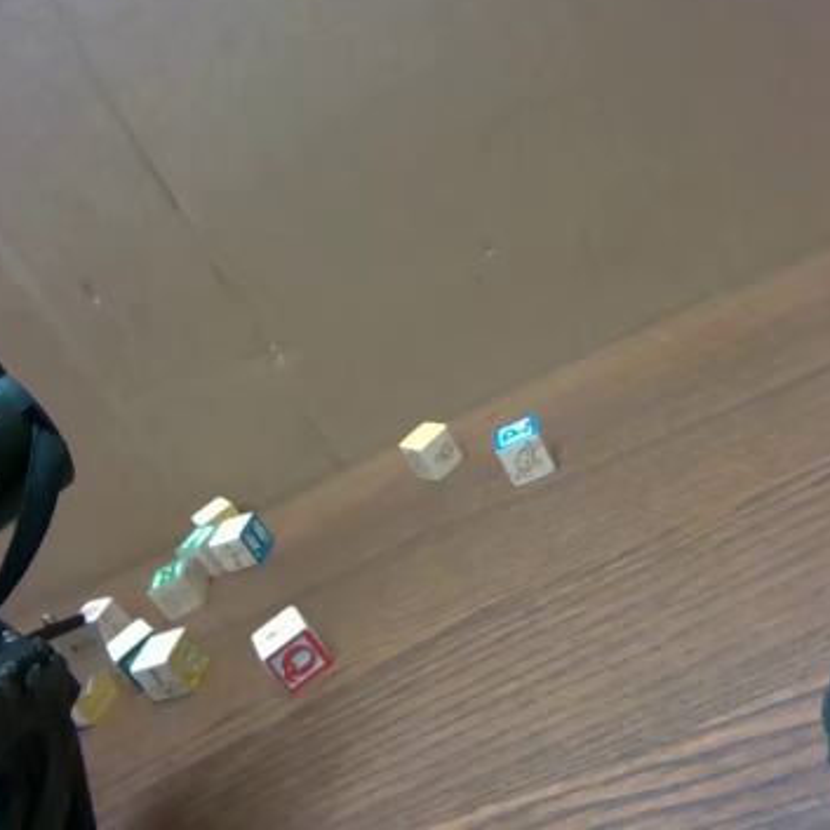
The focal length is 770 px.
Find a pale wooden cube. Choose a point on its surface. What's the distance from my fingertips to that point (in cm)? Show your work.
Where the fingertips would meet: at (464, 683), depth ≈ 9.5 cm
Pale wooden cube: at (177, 586), depth ≈ 55.7 cm
Forward = object depth − fingertip depth = 55.7 − 9.5 = 46.2 cm
Right of the fingertips ≈ -21.1 cm
Down from the fingertips ≈ 9.9 cm
Total distance = √(forward² + right² + down²) = √(46.2² + (-21.1)² + 9.9²) = 51.7 cm
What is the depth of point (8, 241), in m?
0.579
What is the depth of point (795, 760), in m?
0.263
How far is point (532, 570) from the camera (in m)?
0.420
